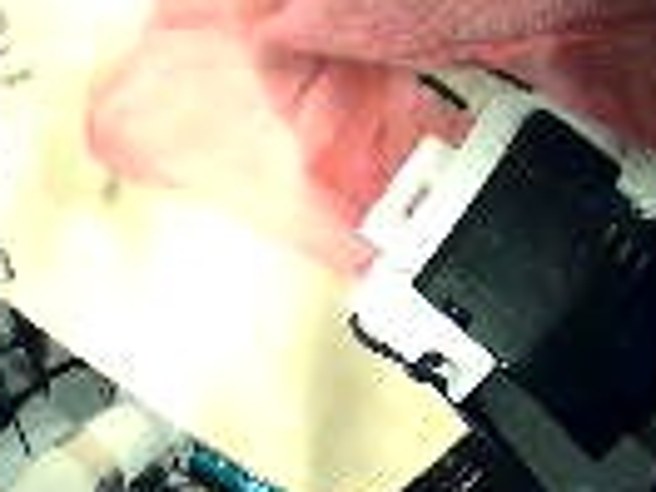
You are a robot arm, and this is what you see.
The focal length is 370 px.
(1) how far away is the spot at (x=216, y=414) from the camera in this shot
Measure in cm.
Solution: 36.5 centimeters
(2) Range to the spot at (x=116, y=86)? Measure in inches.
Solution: 12.4 inches
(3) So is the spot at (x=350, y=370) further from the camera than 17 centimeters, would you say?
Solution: yes
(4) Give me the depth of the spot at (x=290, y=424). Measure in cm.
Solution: 34.1 centimeters
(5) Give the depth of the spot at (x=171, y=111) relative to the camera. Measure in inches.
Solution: 11.9 inches
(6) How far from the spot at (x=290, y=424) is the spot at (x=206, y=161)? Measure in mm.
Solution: 260 millimeters
